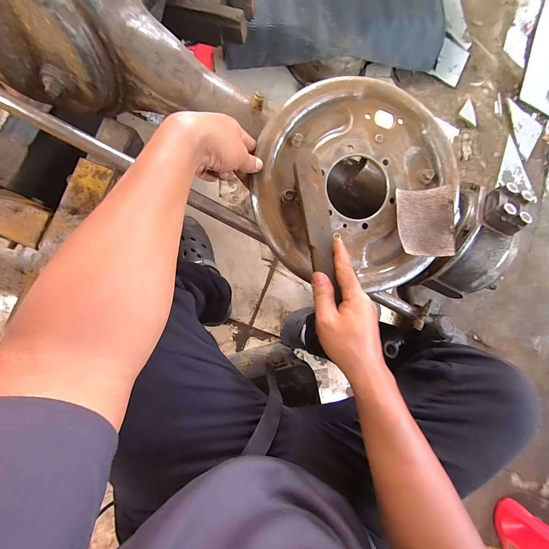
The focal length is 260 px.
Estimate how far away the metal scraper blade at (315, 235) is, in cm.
32.7
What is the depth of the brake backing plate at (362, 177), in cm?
37.8
